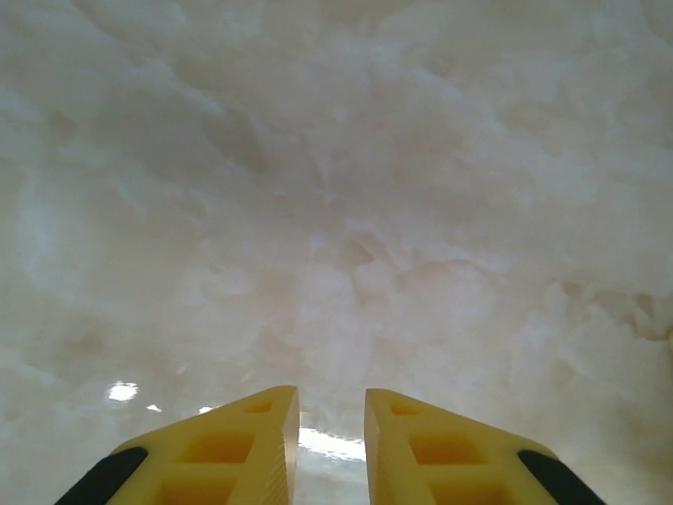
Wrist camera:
The direct distance between the surface at (477, 309) and the surface at (79, 86) works out to 178 mm.
From the viewpoint of this photo, the surface at (477, 309) is 176 mm away.
Of the surface at (623, 84) and the surface at (53, 63), nearest the camera position is the surface at (53, 63).
